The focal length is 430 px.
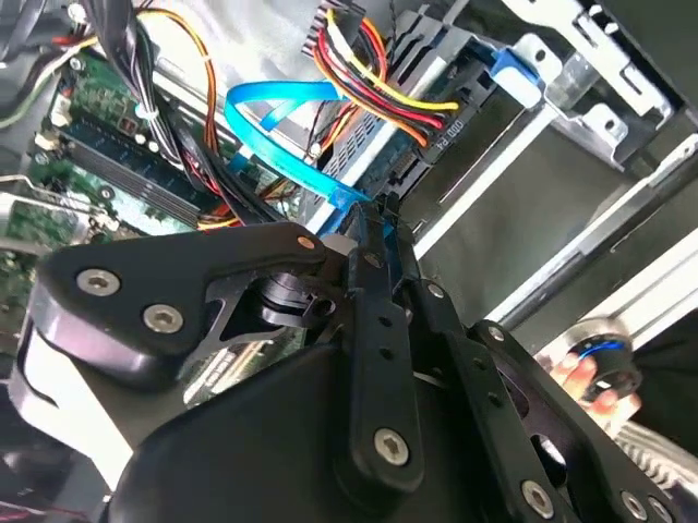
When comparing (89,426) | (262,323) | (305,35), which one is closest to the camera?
(89,426)

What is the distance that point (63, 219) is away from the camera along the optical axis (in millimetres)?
312

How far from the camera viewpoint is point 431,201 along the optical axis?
16.4cm

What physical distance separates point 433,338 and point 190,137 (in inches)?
7.18

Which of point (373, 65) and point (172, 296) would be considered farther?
point (373, 65)

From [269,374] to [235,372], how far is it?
33.2 cm

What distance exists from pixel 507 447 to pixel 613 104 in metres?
0.123

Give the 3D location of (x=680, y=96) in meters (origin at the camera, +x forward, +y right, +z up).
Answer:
(0.127, 0.099, 0.048)

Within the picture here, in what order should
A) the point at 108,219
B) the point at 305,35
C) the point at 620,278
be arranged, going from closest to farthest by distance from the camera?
1. the point at 620,278
2. the point at 305,35
3. the point at 108,219

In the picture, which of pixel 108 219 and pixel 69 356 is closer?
pixel 69 356

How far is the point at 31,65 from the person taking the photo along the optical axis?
26.1 cm

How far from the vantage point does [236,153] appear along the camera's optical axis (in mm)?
252

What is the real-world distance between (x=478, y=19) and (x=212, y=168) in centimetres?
14.9

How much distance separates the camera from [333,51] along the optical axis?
14.4 cm

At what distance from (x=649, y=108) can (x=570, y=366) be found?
1.025ft

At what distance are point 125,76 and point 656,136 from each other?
21.8cm

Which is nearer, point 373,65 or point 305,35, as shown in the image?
point 373,65

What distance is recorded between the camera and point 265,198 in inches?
9.84

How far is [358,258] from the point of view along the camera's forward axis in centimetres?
11.3

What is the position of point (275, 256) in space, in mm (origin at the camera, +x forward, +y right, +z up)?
(99, -16, 1)

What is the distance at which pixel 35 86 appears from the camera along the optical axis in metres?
0.261

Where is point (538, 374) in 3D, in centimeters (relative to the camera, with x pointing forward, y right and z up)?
(10.8, 4.8, -2.9)

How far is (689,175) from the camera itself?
0.141 m
